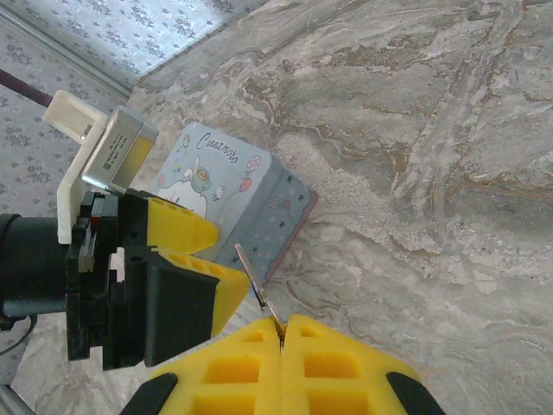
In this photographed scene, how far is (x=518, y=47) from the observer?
257 millimetres

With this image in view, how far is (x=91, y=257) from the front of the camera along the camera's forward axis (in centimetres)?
16.1

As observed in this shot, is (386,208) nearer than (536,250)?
No

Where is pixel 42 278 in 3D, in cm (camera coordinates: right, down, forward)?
(-11.4, 3.5, 16.1)

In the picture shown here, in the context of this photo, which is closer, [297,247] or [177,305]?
[177,305]

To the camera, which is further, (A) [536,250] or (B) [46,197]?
(B) [46,197]

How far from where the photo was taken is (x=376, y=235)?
27.4cm

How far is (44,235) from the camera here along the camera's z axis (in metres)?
0.168

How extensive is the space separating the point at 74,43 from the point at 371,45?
0.711 m

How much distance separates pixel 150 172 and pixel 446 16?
491 mm

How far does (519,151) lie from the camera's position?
0.749ft

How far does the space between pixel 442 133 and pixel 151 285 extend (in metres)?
0.243

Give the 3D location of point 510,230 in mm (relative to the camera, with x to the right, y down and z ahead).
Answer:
(149, 15, 214)

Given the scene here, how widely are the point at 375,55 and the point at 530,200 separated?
215 millimetres

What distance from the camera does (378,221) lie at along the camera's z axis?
0.278m

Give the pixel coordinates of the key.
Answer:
(257, 285)

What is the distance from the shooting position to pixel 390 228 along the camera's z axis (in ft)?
0.881

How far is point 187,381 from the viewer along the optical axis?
6.2 centimetres
